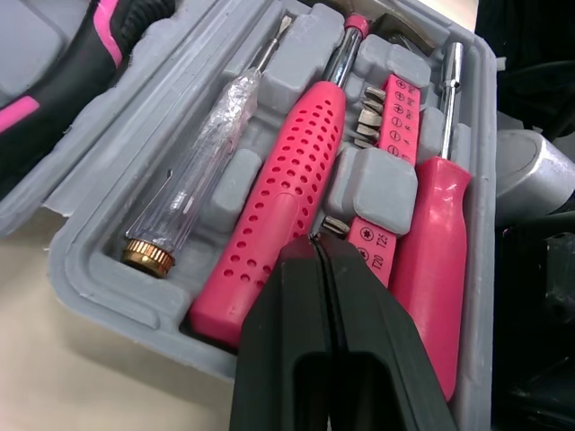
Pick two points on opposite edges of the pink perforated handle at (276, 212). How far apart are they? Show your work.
Real span ≈ 2.0 cm
Edges: (247, 198), (308, 229)
Apparent span = √((308 - 247)² + (229 - 198)²) = 68 px
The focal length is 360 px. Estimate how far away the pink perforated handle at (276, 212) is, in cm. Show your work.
Depth = focal length × real span / apparent span = 360 × 2.0 / 68 = 10.6 cm
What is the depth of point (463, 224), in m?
0.119
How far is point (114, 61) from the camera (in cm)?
11.2
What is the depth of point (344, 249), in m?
0.086
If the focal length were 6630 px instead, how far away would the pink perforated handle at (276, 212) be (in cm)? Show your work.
Depth = focal length × real span / apparent span = 6630 × 2.0 / 68 = 195.0 cm
